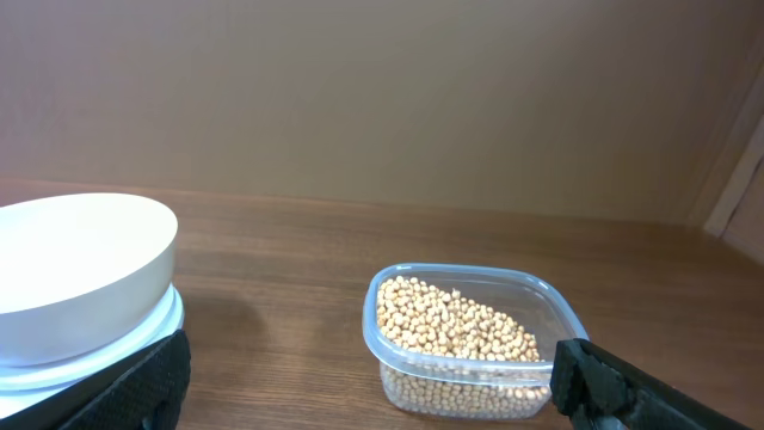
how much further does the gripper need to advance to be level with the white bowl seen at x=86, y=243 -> Estimated 234 mm.
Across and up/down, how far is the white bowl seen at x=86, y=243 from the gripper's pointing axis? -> Go 268 mm left and 98 mm down.
